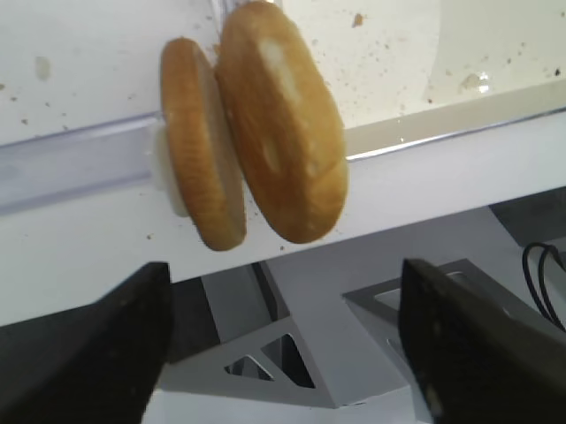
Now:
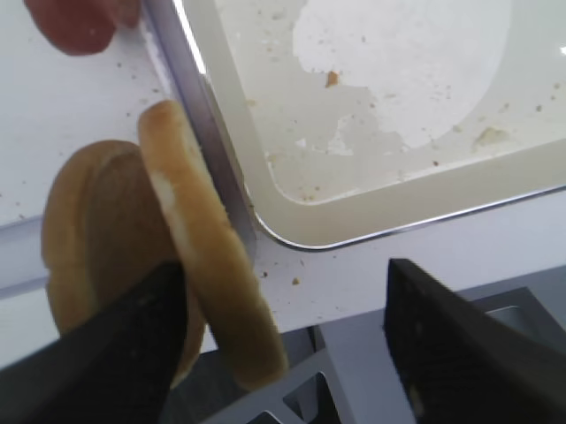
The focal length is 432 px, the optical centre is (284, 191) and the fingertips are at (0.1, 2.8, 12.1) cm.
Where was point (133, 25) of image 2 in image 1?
out of view
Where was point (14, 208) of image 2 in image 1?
[61, 118]
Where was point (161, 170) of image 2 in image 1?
[271, 36]
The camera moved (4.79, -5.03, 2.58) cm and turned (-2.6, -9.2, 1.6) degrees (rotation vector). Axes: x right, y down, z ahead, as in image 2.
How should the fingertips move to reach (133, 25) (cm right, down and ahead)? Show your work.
Match in image 1: out of view, so can't triangulate
Depth ~ 14.0 cm
Right of the camera = (x - centre x) * depth / focal length = (133 - 284) * 14.0 / 432 = -4.9 cm
Down from the camera = (y - centre y) * depth / focal length = (25 - 191) * 14.0 / 432 = -5.4 cm
Offset = (right, down, depth) - fingertips = (-4.9, -5.4, 14.0) - (0.1, 2.8, 12.1) = (-5.0, -8.2, 1.9) cm
Between the fingers? no
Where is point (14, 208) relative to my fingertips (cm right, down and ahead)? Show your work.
Match in image 1: (61, 118)
Lens distortion: small
With the camera's turn undone = (61, 118) rotated by (2.6, 9.2, -1.6) degrees = (139, 108)
Shift in x = 139 - 14 = 125 px
Pixels from centre = 139 - 284 = -145 px
Depth = (focal length * move right - pixels from centre * move ahead) / shift = (432 * 4.79 - (-145) * 2.58) / 125 = (2069.28 - (-374.1)) / 125 = 2443.38 / 125 = 19.5 cm
Right of the camera ~ -12.0 cm
Down from the camera ~ 0.7 cm
Offset = (right, down, depth) - fingertips = (-12.0, 0.7, 19.5) - (0.1, 2.8, 12.1) = (-12.1, -2.1, 7.4) cm
Between the fingers? no
